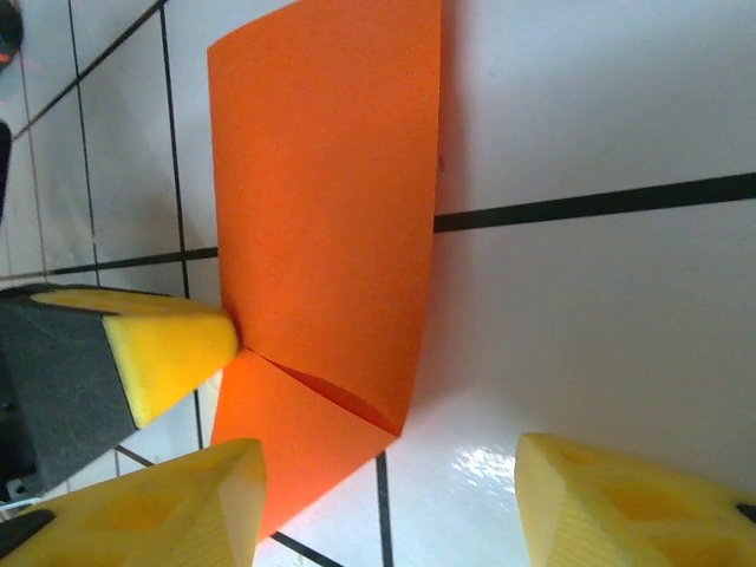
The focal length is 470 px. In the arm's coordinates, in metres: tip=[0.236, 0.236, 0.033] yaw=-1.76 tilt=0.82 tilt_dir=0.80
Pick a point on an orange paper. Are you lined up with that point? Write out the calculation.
Orange paper: pixel (324, 88)
Going straight down, the gripper lands at: (451, 429)
Gap right in the picture ≈ -0.033 m
Gap up in the picture ≈ 0.086 m
Picture right, in the arm's axes = (cos(yaw), sin(yaw)) = (cos(-1.76), sin(-1.76)) = (-0.188, -0.982)
Picture up, in the arm's axes = (-sin(yaw), cos(yaw)) = (0.982, -0.188)
Move = gap right × picture right + gap up × picture up = -0.033 × (-0.188, -0.982) + 0.086 × (0.982, -0.188) = (0.091, 0.016) m
New position = tip + move = (0.236, 0.236) + (0.091, 0.016) = (0.327, 0.252) m
Length of the move = √(0.091² + 0.016²) = 0.092 m
Lined up (within 0.02 m)? 0.092 ≥ 0.02, so no
